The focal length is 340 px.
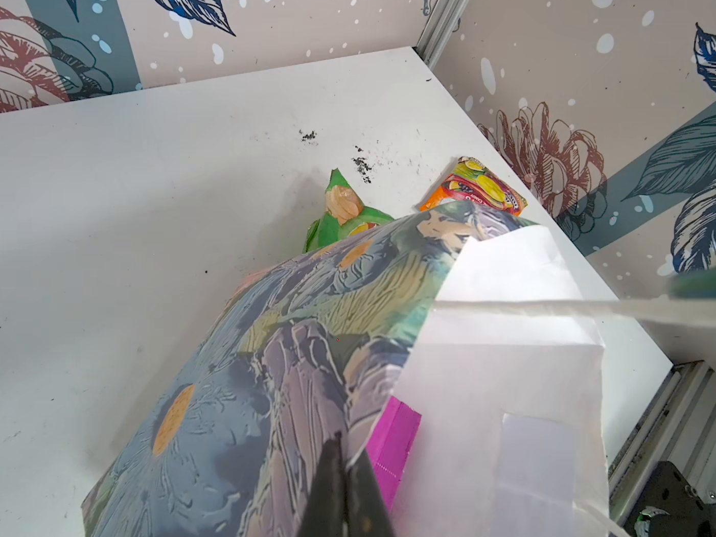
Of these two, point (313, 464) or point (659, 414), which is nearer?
point (313, 464)

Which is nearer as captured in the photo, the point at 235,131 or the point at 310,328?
the point at 310,328

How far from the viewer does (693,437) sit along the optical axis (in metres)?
0.51

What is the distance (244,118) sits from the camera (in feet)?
1.59

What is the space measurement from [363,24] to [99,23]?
1.362 feet

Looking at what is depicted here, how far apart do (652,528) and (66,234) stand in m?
0.69

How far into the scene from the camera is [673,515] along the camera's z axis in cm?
39.1

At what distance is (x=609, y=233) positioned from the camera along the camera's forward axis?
62.0 cm

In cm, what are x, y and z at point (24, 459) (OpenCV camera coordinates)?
(-27.0, 14.5, 26.7)

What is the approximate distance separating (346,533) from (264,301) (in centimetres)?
10.8

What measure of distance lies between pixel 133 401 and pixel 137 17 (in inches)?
16.48

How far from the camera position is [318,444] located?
94mm

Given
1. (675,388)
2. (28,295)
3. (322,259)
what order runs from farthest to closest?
(675,388), (28,295), (322,259)

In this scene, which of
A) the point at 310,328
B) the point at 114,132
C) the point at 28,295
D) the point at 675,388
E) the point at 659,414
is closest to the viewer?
the point at 310,328

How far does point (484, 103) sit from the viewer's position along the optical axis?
0.71 m

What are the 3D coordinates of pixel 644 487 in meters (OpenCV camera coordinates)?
(0.348, 0.250, 0.445)

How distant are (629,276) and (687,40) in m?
0.34

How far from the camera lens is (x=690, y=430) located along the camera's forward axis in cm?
51.7

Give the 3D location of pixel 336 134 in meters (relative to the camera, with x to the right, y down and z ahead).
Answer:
(-0.035, -0.197, 0.534)

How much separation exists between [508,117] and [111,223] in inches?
26.97

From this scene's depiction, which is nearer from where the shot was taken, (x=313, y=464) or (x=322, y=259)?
(x=313, y=464)

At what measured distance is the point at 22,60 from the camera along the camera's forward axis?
364 millimetres

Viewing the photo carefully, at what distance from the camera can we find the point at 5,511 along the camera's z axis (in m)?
0.25
